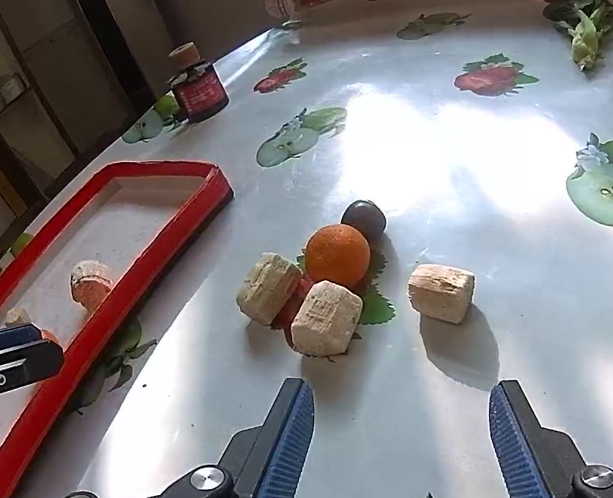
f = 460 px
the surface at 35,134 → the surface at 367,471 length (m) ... 2.25
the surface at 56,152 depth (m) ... 1.97
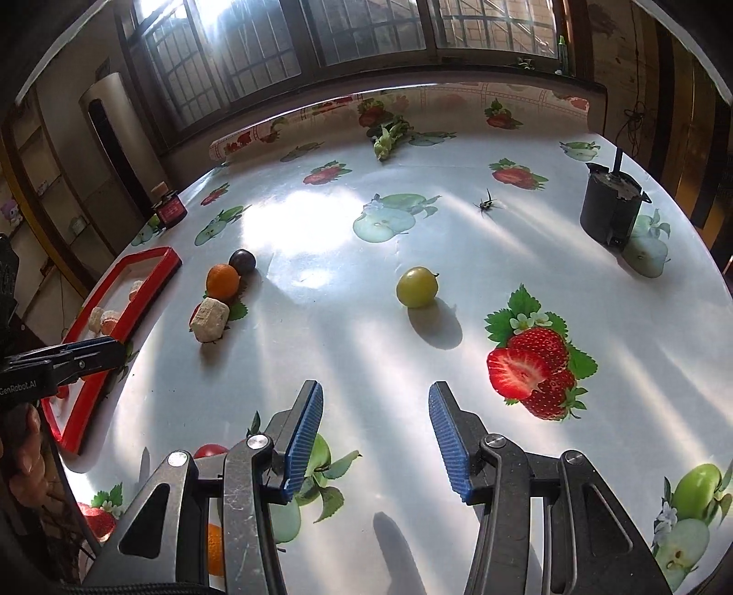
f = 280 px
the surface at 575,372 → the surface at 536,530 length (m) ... 0.09
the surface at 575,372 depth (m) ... 0.14
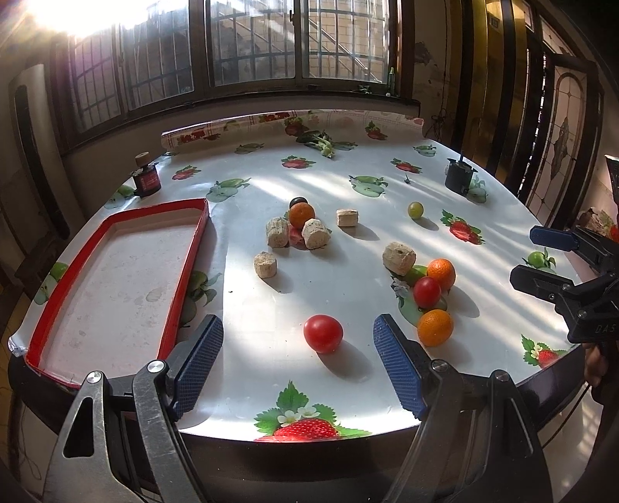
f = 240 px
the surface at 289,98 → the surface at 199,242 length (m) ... 1.29
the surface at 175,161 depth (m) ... 0.59
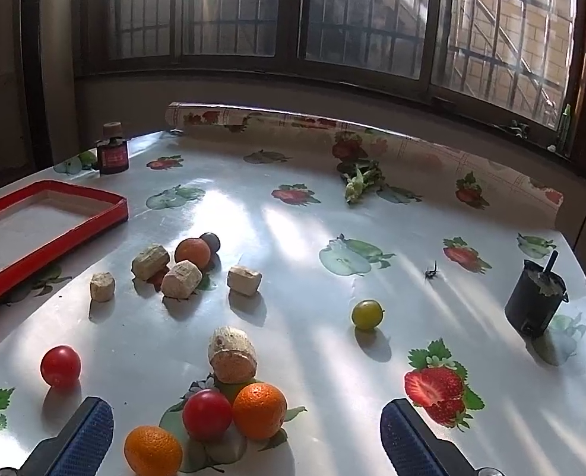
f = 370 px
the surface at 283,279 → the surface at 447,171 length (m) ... 0.50
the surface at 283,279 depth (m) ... 0.37
